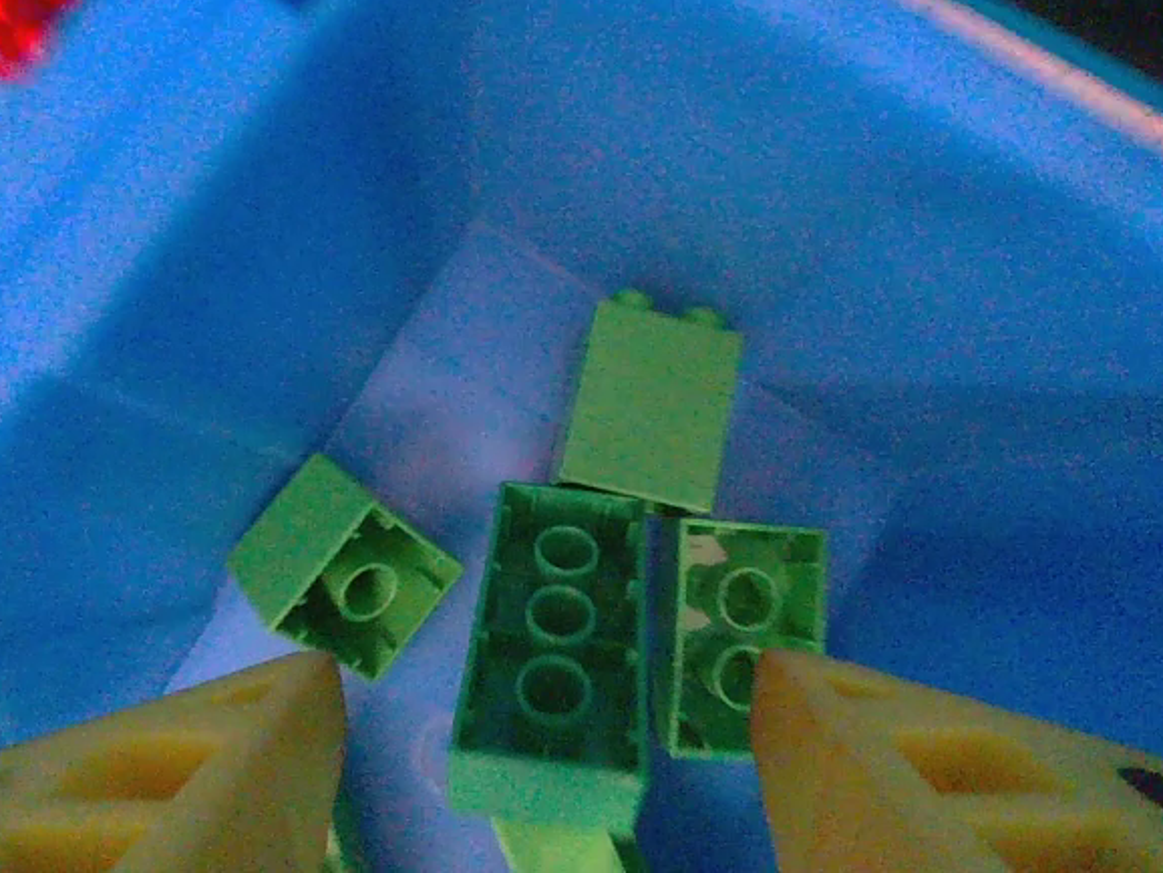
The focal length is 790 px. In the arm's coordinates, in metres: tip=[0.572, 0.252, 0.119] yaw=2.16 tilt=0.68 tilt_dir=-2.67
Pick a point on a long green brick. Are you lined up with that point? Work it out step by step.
Long green brick: pixel (550, 612)
Where the gripper would land if lowered straight down: (522, 653)
Gap right in the image: about 0.006 m
Gap up in the image: about 0.007 m
Image right, in the arm's axes = (cos(yaw), sin(yaw)) = (cos(2.16), sin(2.16)) = (-0.556, 0.831)
Image up, in the arm's axes = (-sin(yaw), cos(yaw)) = (-0.831, -0.556)
Move = gap right * image right + gap up * image up = 0.006 * (-0.556, 0.831) + 0.007 * (-0.831, -0.556) = (-0.009, 0.001) m
Goal = tip + move = (0.572, 0.252) + (-0.009, 0.001) = (0.563, 0.253) m
Distance to move = sqrt((-0.009)^2 + 0.001^2) = 0.009 m
Lined up (within 0.02 m)? 0.009 < 0.02, so yes
